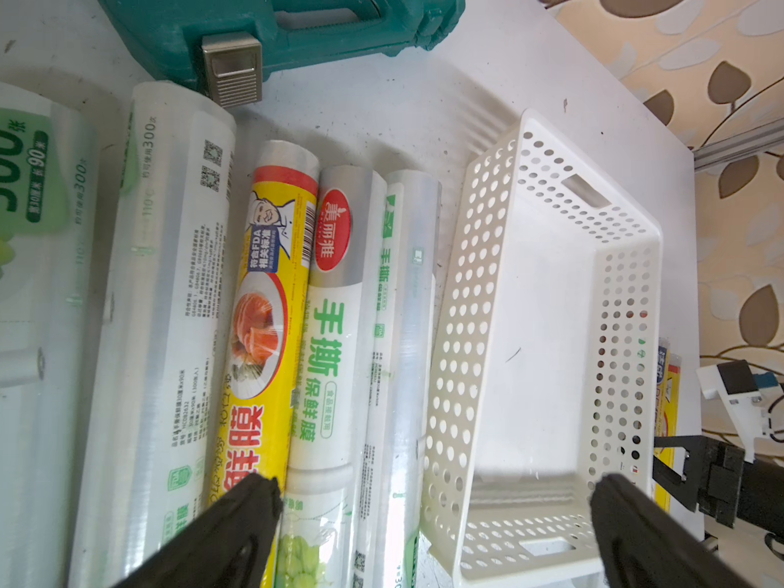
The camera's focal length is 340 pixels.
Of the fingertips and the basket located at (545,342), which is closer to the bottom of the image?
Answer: The fingertips.
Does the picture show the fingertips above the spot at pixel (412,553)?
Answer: Yes.
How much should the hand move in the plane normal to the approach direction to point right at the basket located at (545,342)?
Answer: 12.6 centimeters right, 12.7 centimeters down.
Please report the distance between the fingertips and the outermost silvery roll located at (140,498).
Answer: Approx. 15.1 centimeters.
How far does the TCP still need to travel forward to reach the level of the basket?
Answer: Approx. 26.1 centimeters.
